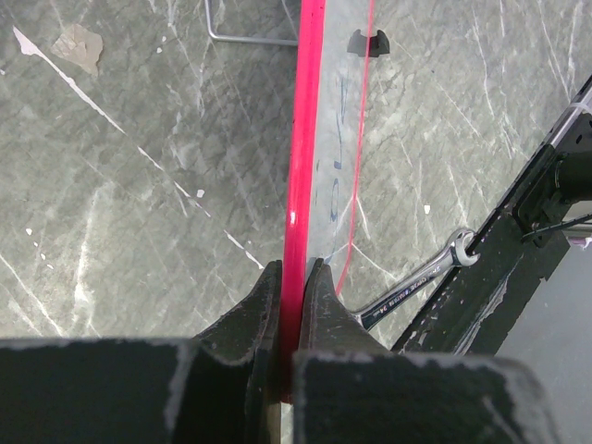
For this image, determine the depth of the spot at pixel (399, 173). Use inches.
about 16.7 inches

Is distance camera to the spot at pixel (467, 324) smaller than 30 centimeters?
no

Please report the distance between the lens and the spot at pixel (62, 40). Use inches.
about 12.1 inches

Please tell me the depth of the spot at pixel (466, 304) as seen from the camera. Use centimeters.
about 45.8 centimeters

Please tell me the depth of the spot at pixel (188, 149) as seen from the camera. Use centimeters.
about 34.2 centimeters

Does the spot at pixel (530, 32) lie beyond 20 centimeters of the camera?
yes

